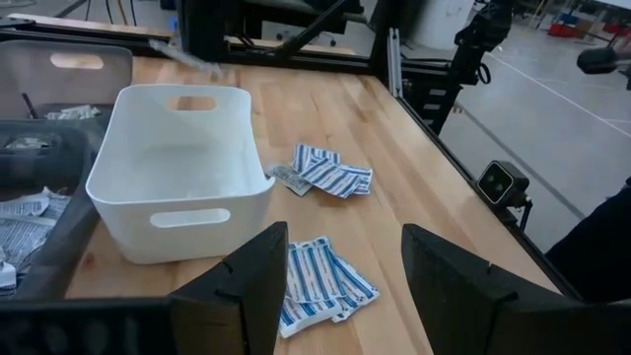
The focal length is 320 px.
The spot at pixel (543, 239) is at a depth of 67.7in.
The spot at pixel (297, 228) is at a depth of 13.3in.
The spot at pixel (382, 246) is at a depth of 13.3in.
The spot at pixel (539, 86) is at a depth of 144.3in.
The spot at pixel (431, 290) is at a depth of 3.3in.
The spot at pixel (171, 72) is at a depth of 22.8in.
